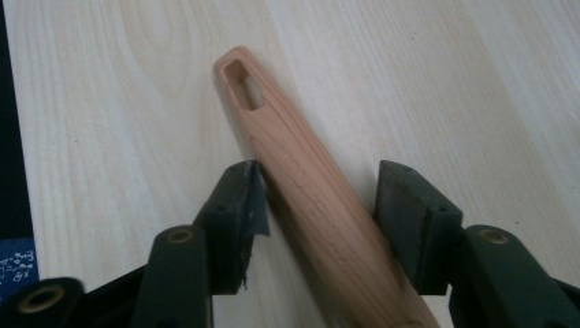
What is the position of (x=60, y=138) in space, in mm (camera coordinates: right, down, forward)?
(-92, -10, 119)

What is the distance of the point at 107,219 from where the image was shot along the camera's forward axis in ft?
0.37

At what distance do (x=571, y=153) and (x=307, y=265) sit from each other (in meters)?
0.11

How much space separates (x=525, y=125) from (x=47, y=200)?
0.19 metres

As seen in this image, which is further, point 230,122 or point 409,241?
point 230,122

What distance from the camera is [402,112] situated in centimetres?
11.8

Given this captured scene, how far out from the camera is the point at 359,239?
0.289 ft

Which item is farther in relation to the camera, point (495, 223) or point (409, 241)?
point (495, 223)

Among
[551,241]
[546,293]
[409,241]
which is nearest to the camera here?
[546,293]

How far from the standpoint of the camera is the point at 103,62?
124 mm

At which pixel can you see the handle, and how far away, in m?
(308, 198), 0.097 m

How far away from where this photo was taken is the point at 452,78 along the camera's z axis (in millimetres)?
120

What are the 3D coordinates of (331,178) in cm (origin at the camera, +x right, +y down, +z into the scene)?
(1.4, 0.5, 9.9)

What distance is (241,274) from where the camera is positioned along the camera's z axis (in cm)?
7.1

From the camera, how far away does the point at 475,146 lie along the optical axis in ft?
0.38

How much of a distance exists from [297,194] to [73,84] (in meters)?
0.10

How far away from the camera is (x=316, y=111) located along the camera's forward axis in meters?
0.12

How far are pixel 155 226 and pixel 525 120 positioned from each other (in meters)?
0.15
